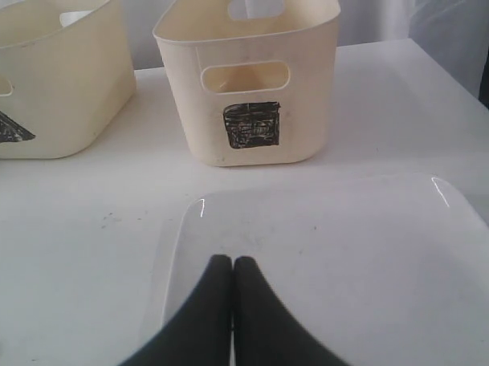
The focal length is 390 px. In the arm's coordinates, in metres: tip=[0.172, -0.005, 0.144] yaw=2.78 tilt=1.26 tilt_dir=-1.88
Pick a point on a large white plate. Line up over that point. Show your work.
Large white plate: at (336, 265)
Spot straight below the gripper: below the image
Error right in the image ≈ 0.062 m
Error up in the image ≈ 0.131 m
Image right, in the arm's axes = (cos(yaw), sin(yaw)) = (cos(2.78), sin(2.78)) = (-0.935, 0.354)
Image up, in the arm's axes = (-sin(yaw), cos(yaw)) = (-0.354, -0.935)
Move = error right * image right + error up * image up = 0.062 * (-0.935, 0.354) + 0.131 * (-0.354, -0.935) = (-0.104, -0.101) m
Goal = tip + move = (0.172, -0.005) + (-0.104, -0.101) = (0.068, -0.106) m
Length of the move = sqrt((-0.104)^2 + (-0.101)^2) = 0.145 m
Lined up to begin with (within 0.02 m)? 0.145 >= 0.02, so no
